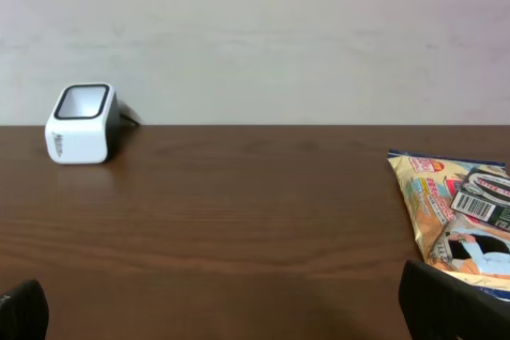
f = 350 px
**Question:** Along the direction of approach, how far does the barcode label at (468, 204) lie ahead of the tips (m)?
**Answer:** About 0.211 m

**Question:** From the camera, how far is the snack packet at (505, 262) (m)?
**Answer:** About 0.277 m

**Question:** Along the approach direction, how far is the white barcode scanner at (83, 123) past the fingertips (m)?
**Answer:** About 0.400 m

**Question:** left or right of the gripper, the white barcode scanner at (83, 123)?
**Answer:** Left

